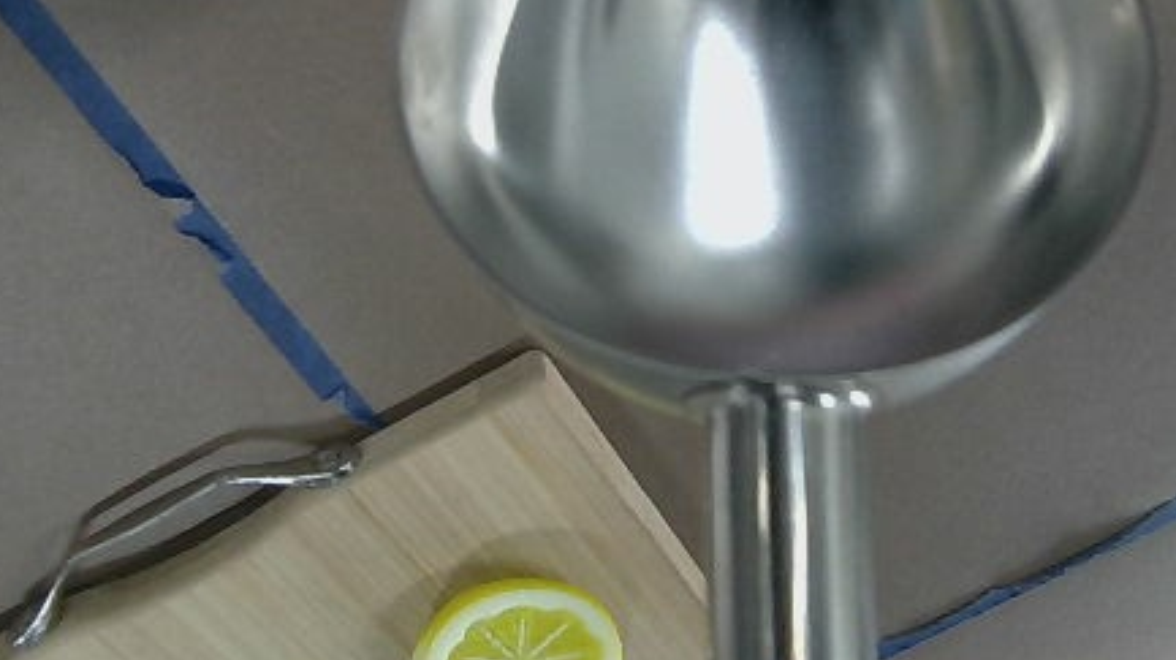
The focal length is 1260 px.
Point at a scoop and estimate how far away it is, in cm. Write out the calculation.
Position in the image: (775, 42)
Opposite edges: (522, 308), (1151, 51)
Apparent size = sqrt((1151 - 522)**2 + (308 - 51)**2) = 679 px
Actual size ~ 6.9 cm
Distance from the camera = focal length * actual size / apparent size = 1260 * 6.9 / 679 = 12.8 cm
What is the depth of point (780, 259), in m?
0.119
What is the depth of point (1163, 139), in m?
0.372
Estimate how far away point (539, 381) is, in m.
0.360
